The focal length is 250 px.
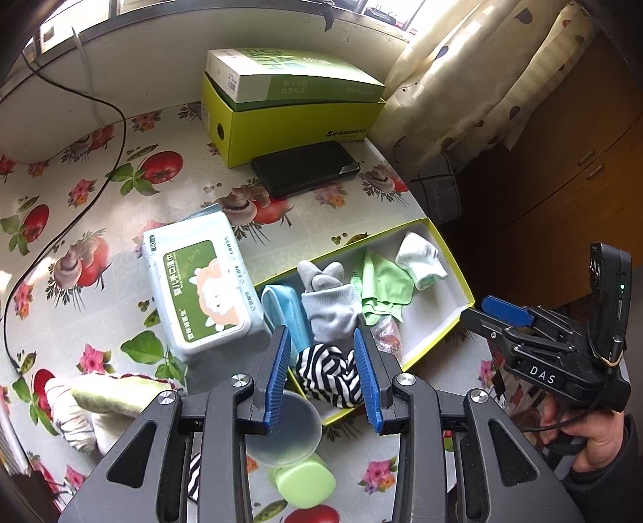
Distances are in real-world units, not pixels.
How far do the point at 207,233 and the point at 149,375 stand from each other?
16.0 cm

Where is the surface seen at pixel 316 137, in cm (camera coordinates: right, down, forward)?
(-0.5, -21.3, 35.7)

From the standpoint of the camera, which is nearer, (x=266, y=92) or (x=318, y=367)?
(x=318, y=367)

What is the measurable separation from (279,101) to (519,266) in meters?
1.021

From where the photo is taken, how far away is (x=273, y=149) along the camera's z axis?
0.331m

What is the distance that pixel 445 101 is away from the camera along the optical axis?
0.356 meters

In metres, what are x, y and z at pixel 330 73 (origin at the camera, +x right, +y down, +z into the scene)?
(0.014, -0.265, 0.257)

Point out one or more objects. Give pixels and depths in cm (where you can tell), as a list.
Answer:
- wipes pack (201, 286): 18.4 cm
- tabletop (80, 225)
- striped sock (332, 376): 20.2 cm

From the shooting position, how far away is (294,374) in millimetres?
220

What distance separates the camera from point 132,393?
0.147m

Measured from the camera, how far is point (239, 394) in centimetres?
7.3

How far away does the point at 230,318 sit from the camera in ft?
0.599

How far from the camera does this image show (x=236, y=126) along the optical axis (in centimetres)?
25.1

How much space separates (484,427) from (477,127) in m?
0.905

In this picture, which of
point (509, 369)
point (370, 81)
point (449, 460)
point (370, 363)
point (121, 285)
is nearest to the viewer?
point (370, 363)

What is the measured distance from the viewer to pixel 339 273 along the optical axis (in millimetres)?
251

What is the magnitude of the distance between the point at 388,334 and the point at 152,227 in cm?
30.4

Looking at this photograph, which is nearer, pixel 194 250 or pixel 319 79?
pixel 194 250
